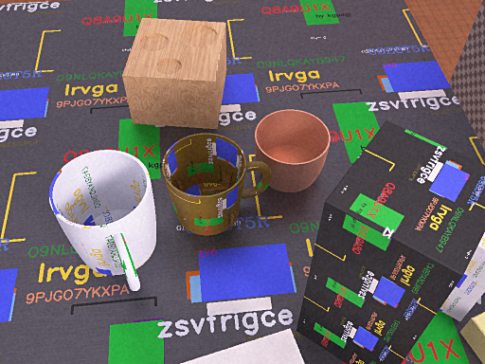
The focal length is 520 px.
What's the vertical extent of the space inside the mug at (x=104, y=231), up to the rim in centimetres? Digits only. 8.9
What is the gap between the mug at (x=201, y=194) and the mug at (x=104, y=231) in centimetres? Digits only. 1.5
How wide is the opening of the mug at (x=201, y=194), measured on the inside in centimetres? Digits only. 8.1
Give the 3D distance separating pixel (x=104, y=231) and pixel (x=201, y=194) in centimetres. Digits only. 15.3
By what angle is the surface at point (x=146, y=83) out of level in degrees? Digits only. 90
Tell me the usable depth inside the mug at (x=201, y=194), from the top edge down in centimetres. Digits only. 7.4
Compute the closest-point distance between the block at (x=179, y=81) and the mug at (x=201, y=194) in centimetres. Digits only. 8.2
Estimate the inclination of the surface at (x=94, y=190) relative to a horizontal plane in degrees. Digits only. 86
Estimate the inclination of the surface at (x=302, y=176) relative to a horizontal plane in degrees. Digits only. 86
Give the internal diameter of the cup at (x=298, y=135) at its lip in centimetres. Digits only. 7.9
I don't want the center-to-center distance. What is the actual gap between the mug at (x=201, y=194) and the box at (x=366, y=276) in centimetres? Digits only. 10.6
